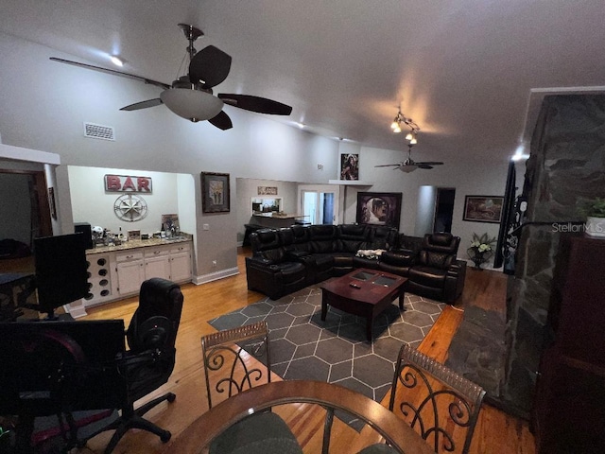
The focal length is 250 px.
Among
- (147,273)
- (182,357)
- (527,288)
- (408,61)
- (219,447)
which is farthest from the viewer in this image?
(147,273)

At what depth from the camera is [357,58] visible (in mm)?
1805

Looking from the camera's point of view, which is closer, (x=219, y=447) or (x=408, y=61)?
(x=219, y=447)

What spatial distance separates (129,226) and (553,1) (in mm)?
5754

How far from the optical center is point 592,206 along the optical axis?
5.46 feet

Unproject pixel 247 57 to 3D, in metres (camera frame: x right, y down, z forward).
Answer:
(-0.48, -1.48, 2.17)

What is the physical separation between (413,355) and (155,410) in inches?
88.1

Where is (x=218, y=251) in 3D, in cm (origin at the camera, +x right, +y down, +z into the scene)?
(-177, 51, 524)

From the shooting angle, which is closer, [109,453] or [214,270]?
[109,453]

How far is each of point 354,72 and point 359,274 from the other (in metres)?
3.18

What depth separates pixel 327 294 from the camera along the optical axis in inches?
142

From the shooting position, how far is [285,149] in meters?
6.14

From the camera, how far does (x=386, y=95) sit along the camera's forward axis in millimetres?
2473

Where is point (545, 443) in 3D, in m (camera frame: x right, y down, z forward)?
(1.66, 1.47, 1.69)

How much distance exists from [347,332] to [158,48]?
3.84 meters

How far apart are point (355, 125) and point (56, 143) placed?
14.0 ft

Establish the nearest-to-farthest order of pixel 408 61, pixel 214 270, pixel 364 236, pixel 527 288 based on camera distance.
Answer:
pixel 408 61 < pixel 527 288 < pixel 214 270 < pixel 364 236

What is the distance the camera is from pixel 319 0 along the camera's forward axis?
1.27 meters

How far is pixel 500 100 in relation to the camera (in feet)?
7.03

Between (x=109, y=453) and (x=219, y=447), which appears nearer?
(x=219, y=447)

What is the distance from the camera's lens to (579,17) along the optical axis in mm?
1074

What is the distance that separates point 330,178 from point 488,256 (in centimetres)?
476

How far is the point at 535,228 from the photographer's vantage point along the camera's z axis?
6.56ft
